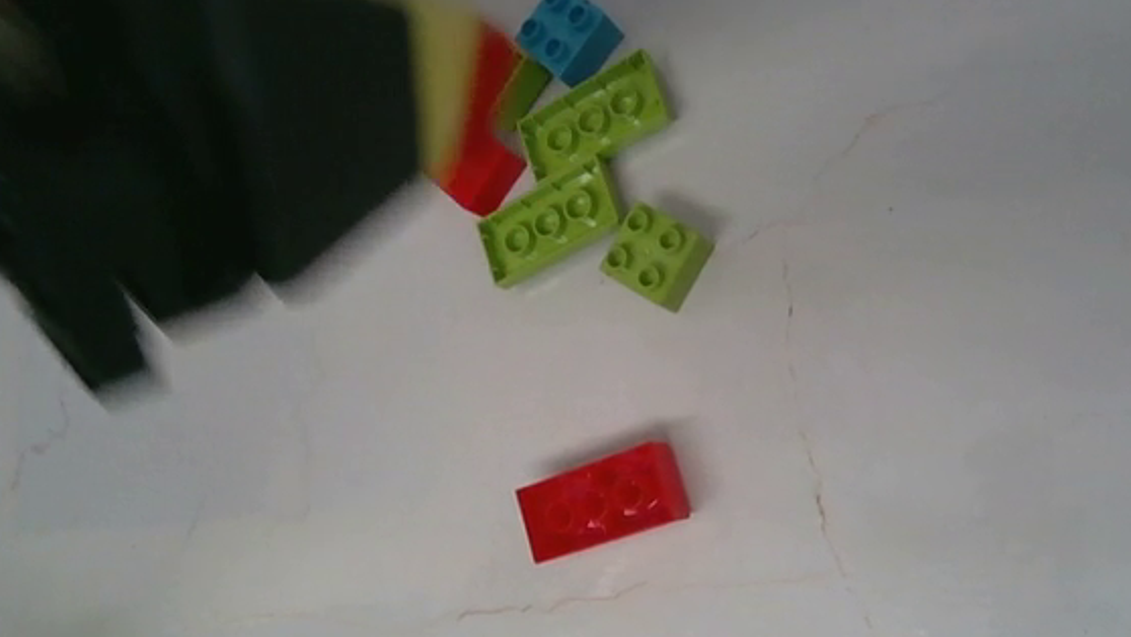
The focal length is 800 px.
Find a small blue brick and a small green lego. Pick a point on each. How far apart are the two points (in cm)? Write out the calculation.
Small blue brick: at (568, 35), depth ≈ 33.0 cm
Small green lego: at (659, 254), depth ≈ 30.8 cm
Offset in the image plane ≈ 10.3 cm
Depth offset = 33.0 - 30.8 = 2.2 cm
Distance = sqrt(offset in the image plane^2 + depth offset^2) = sqrt(10.3^2 + 2.2^2) = 10.5 cm
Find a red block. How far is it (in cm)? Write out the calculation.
Position in the image: (623, 493)
Edges: (525, 524), (680, 476)
Size in pixels = sqrt((680 - 525)^2 + (524 - 476)^2) = 162 px
Physical size ≈ 6.7 cm
Distance = focal length * physical size / size in pixels = 800 * 6.7 / 162 = 33.1 cm
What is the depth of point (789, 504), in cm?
30.2
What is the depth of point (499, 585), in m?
0.354
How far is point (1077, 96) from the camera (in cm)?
26.7
